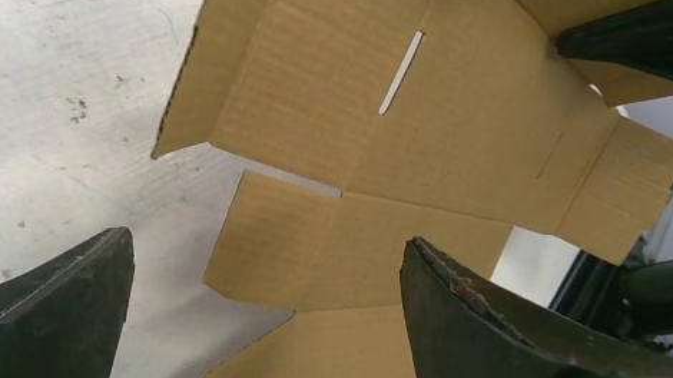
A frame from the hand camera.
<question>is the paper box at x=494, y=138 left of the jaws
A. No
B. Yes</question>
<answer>A</answer>
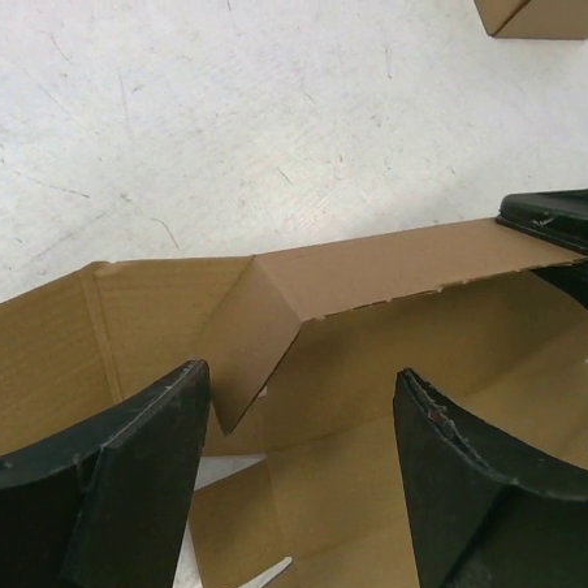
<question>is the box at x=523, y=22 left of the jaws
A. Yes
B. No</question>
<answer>B</answer>
